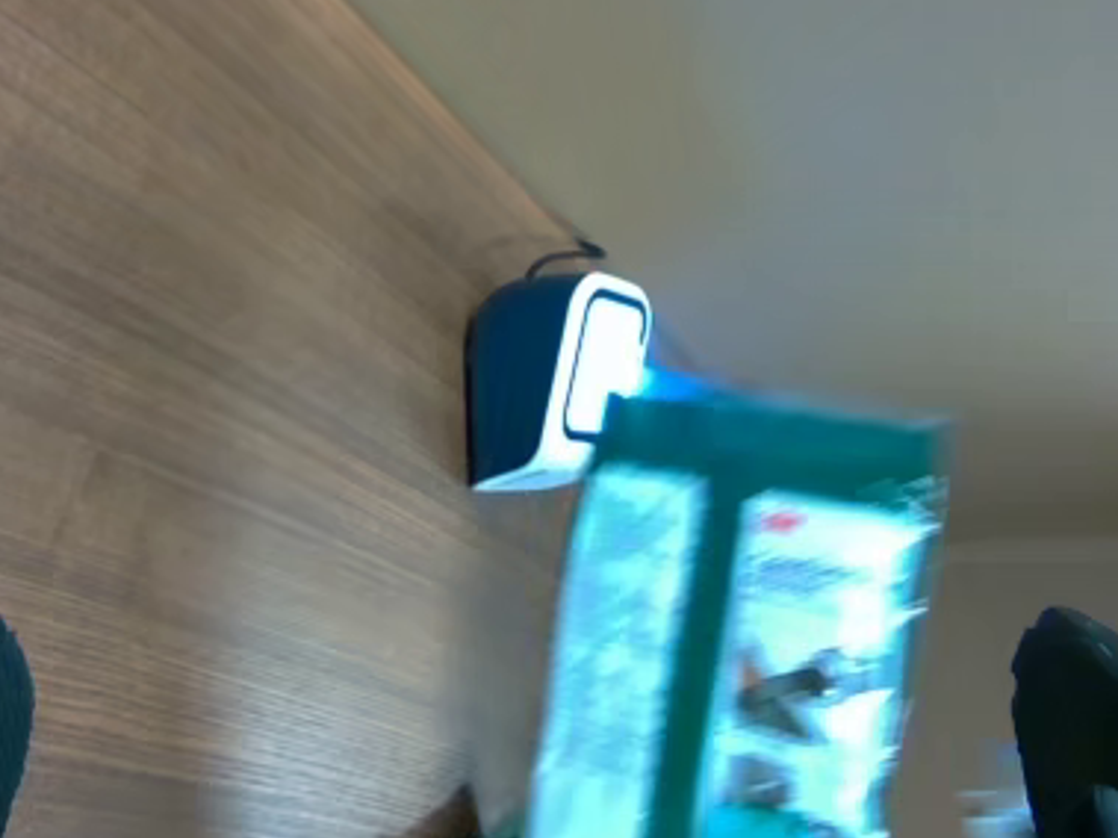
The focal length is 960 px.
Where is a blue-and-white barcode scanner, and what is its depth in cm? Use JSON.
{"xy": [556, 385], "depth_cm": 50.1}
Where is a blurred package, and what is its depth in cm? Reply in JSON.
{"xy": [744, 650], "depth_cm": 36.5}
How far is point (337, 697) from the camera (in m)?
0.43
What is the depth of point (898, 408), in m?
0.82
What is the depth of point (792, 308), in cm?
71.5
